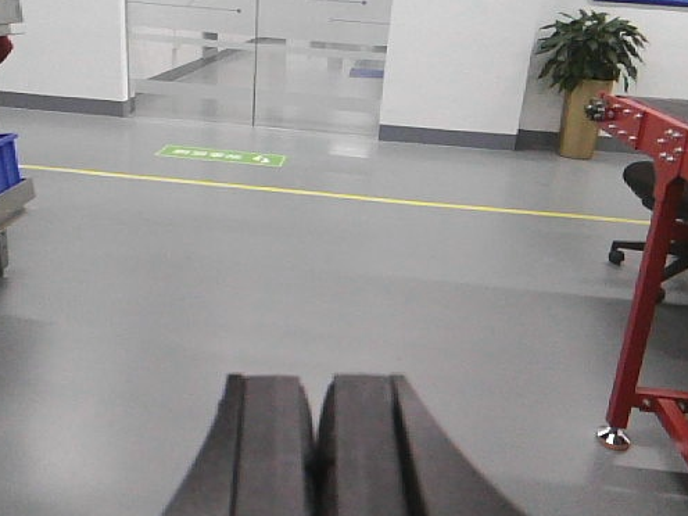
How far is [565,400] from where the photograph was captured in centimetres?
188.5

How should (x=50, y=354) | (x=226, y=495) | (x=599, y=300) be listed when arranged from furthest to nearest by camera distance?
1. (x=599, y=300)
2. (x=50, y=354)
3. (x=226, y=495)

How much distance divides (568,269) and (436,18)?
94.71 inches

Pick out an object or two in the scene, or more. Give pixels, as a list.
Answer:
- red-framed table (677, 207)

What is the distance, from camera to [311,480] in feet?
0.298

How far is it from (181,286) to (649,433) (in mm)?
1477

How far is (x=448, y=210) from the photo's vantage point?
3.389 meters

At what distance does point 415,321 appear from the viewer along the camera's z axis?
7.357 feet

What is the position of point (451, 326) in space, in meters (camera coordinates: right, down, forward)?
(0.346, 0.221, 2.223)

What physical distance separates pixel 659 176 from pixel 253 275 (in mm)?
1392

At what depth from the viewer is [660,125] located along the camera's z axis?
161.4 cm

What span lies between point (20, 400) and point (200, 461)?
1787 millimetres

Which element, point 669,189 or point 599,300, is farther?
point 599,300

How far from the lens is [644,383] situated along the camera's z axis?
1.999 metres

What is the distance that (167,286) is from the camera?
7.630 ft

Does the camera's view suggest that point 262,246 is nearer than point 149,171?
Yes

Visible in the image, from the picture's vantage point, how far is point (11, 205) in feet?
6.610

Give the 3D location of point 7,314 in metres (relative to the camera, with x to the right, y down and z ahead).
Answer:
(-1.022, 0.171, 2.061)
